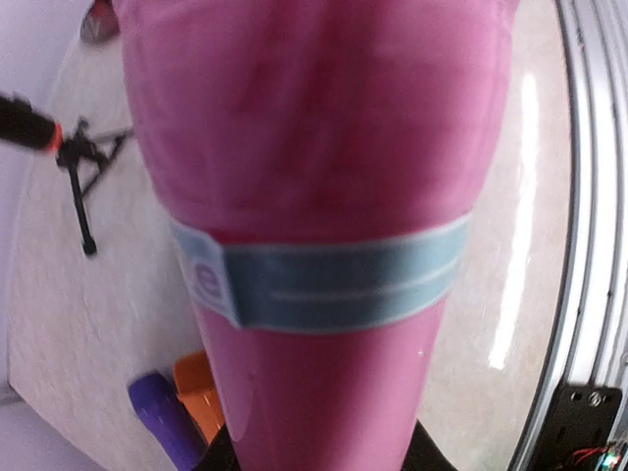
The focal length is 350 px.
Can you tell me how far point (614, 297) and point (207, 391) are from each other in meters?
0.344

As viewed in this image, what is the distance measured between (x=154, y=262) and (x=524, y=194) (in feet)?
1.129

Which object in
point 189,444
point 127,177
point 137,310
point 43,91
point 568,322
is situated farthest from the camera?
point 43,91

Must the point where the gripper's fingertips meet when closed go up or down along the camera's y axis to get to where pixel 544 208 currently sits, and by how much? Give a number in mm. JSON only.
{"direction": "up", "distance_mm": 73}

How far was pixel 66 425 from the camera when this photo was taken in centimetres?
34.7

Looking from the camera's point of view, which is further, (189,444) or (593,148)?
(189,444)

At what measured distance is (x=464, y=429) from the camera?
0.766ft

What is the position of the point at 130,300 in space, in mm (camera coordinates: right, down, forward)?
(-196, 68, 328)

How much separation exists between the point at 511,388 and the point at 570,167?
7.40 inches

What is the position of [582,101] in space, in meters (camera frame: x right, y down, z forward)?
(0.241, -0.121, 0.231)

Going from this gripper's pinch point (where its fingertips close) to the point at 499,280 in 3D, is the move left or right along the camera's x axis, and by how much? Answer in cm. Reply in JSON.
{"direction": "right", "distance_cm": 14.2}

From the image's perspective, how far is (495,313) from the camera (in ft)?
0.786

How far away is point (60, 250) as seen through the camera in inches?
14.57

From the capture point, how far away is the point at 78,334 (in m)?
0.348

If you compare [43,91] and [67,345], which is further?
[43,91]

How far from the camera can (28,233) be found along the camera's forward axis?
15.71 inches

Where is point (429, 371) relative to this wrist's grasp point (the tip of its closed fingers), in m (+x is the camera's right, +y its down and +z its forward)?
(0.088, 0.055, 0.153)

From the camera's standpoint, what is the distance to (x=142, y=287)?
32.5 centimetres

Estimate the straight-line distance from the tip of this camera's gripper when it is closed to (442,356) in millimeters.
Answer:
186

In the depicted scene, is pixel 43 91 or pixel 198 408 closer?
pixel 198 408

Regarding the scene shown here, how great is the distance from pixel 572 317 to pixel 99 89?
593 mm

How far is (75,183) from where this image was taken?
12.08 inches

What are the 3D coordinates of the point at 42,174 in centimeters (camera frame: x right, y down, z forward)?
(-40.8, -9.3, 40.3)

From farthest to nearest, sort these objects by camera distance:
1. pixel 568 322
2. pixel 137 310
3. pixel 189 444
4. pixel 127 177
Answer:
pixel 127 177
pixel 137 310
pixel 189 444
pixel 568 322

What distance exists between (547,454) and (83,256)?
0.520m

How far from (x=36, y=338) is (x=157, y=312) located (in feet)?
0.865

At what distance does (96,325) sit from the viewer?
34.0 cm
